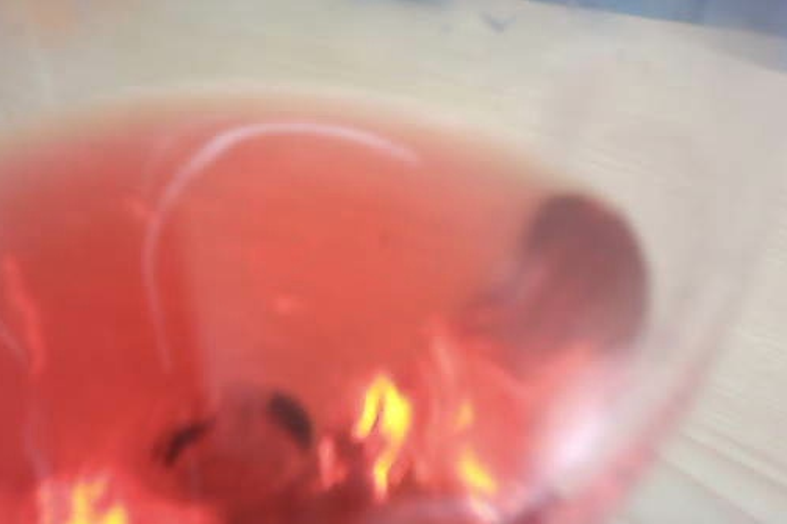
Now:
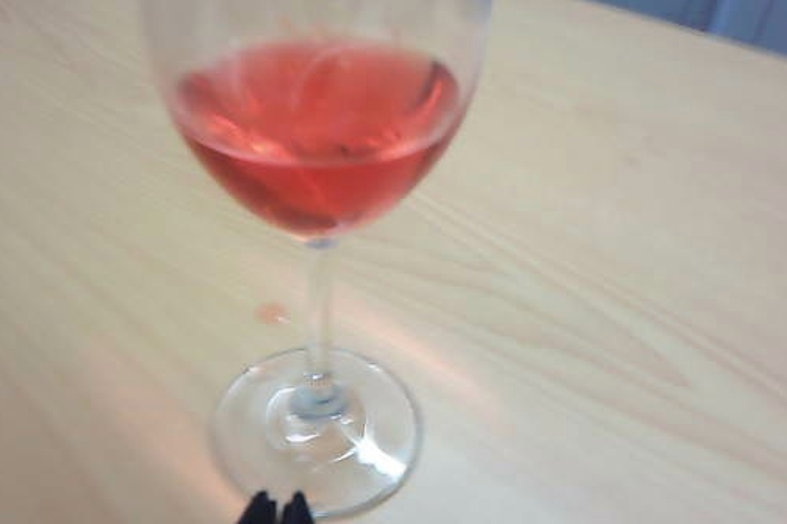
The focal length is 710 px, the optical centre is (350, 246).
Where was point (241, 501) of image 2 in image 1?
out of view
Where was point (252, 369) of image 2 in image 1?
out of view
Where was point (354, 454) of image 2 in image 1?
out of view
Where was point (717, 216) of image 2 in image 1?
out of view
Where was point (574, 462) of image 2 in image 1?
out of view
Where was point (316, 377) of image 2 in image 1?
out of view
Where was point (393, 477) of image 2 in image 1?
out of view
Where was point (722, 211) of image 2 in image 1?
out of view
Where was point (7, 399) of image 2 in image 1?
out of view
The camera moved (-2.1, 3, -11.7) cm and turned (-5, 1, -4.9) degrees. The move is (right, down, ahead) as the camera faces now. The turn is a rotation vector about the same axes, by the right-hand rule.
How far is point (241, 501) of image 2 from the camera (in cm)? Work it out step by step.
Match in image 1: out of view, so can't triangulate
Depth by eye ≈ 23.4 cm
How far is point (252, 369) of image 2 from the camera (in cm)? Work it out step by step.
Match in image 1: out of view, so can't triangulate
Depth by eye ≈ 27.8 cm
